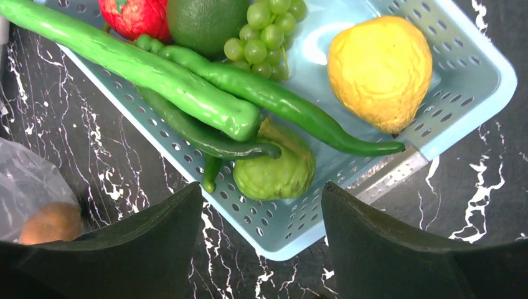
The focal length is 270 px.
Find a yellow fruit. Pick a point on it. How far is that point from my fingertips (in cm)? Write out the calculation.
Where the fingertips would meet: at (261, 187), depth ≈ 14.9 cm
Yellow fruit: at (380, 59), depth ≈ 17.7 cm
Forward = object depth − fingertip depth = 17.7 − 14.9 = 2.8 cm
Right of the fingertips ≈ 7.8 cm
Down from the fingertips ≈ -8.0 cm
Straight-line distance = √(forward² + right² + down²) = √(2.8² + 7.8² + (-8.0)²) = 11.5 cm
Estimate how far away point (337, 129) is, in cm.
19.9
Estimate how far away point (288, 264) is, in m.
0.321
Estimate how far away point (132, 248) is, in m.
0.070
